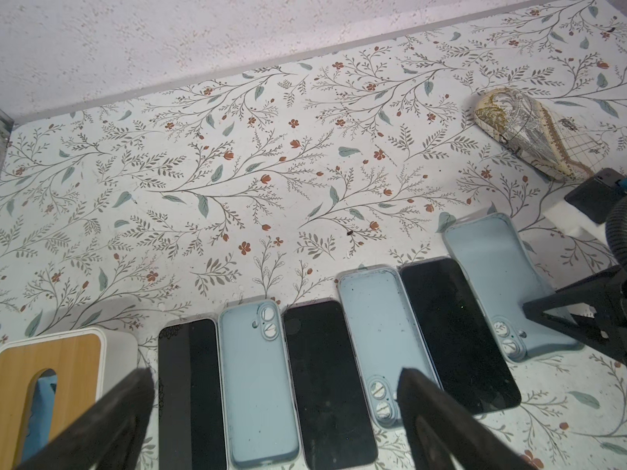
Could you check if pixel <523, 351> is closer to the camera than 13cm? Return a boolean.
false
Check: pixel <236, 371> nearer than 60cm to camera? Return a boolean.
true
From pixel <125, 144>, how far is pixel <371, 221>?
40.6cm
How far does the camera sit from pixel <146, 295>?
31.2cm
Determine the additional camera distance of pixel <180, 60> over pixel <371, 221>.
9.7cm
